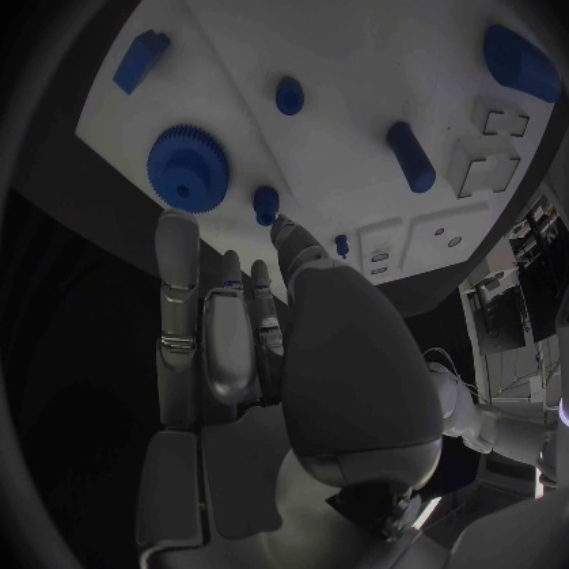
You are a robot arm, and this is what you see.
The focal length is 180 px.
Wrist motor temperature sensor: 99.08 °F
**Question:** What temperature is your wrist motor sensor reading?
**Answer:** My wrist motor temperature sensor reads 99.08 °F.

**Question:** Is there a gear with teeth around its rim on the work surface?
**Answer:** Yes, there is a toothed gear on it.

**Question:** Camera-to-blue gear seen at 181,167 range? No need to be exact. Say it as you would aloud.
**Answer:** four inches

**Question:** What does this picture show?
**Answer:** It shows a robotic hand with its fingers extended toward blue parts laid out on a light-coloured surface.

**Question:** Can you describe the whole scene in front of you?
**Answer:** A grey robotic hand reaches toward a pale work surface holding several blue parts, including a large toothed gear and some cylindrical pieces. White fixtures with recesses and holes sit on the right part of the surface. The surroundings are dark, with part of a cluttered room visible at the right edge.

